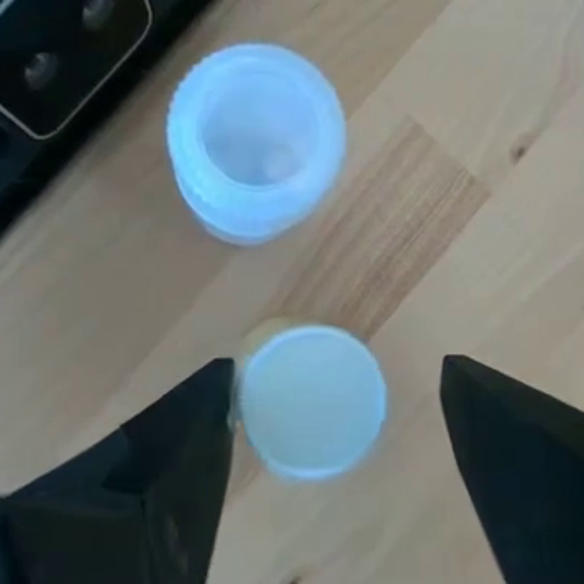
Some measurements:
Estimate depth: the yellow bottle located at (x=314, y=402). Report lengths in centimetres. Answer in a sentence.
The distance from the camera to the yellow bottle located at (x=314, y=402) is 9.1 cm.
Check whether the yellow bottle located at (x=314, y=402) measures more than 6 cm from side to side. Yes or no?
No.
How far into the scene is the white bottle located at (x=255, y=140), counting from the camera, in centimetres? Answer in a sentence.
The white bottle located at (x=255, y=140) appears at a camera distance of 8.9 cm.
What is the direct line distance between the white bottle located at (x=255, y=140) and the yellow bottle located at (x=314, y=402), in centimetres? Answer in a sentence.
The real-world distance between the white bottle located at (x=255, y=140) and the yellow bottle located at (x=314, y=402) is approximately 4.5 cm.
